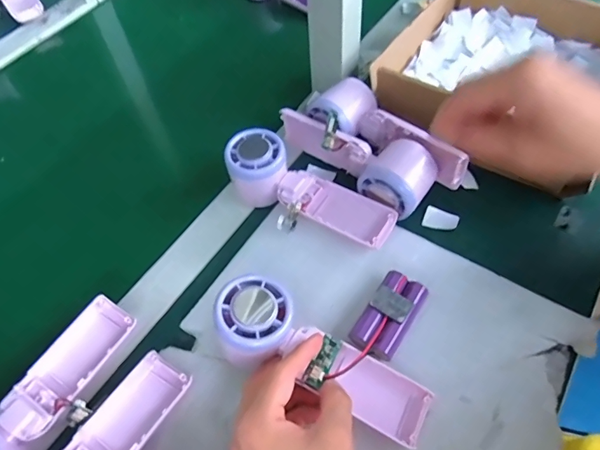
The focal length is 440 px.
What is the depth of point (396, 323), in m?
0.336
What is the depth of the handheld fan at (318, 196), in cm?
39.8
